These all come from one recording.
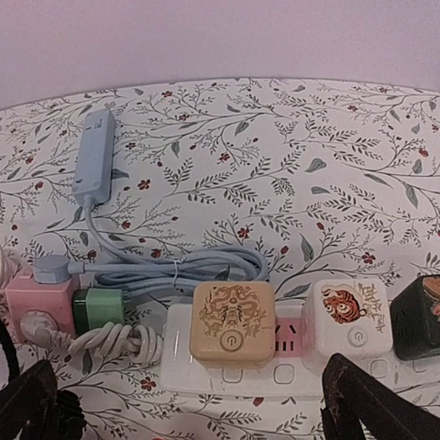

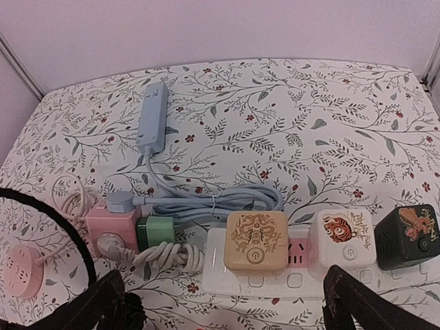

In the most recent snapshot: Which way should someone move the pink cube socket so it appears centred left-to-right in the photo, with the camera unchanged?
Right

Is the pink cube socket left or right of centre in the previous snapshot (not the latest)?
Left

